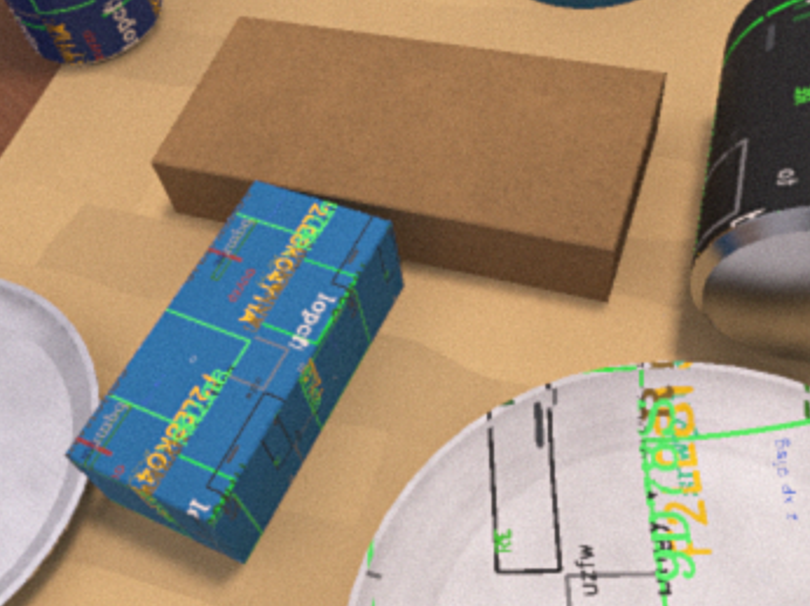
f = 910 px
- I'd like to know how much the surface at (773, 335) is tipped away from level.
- 90°.
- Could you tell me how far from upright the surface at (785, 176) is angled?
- 60°.
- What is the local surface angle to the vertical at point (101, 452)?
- 89°.
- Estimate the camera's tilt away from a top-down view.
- 35°.
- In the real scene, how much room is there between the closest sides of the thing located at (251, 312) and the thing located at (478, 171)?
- 0.4 centimeters.
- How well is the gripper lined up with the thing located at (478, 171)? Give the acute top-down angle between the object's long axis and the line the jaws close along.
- 19°.
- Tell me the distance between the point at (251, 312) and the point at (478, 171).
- 9.4 centimeters.
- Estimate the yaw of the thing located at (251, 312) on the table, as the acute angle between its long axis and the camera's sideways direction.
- 64°.
